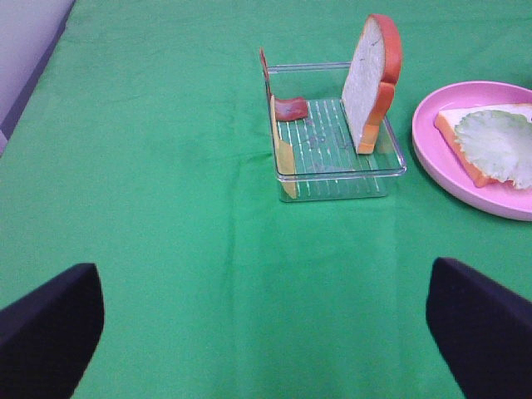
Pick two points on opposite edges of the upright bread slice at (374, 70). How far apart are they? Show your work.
Real size ≈ 14.3 cm
Endpoints: (353, 144), (390, 18)
Size in the image = √((390 - 353)² + (144 - 18)²) = 131 px
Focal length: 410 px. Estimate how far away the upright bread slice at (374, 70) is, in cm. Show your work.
Distance = focal length · real size / size in the image = 410 · 14.3 / 131 = 44.8 cm
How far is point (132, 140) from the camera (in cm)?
50.6
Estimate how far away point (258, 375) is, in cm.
33.3
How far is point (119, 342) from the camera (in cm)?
35.0
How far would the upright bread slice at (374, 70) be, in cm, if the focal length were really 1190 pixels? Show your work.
Distance = focal length · real size / size in the image = 1190 · 14.3 / 131 = 129.9 cm
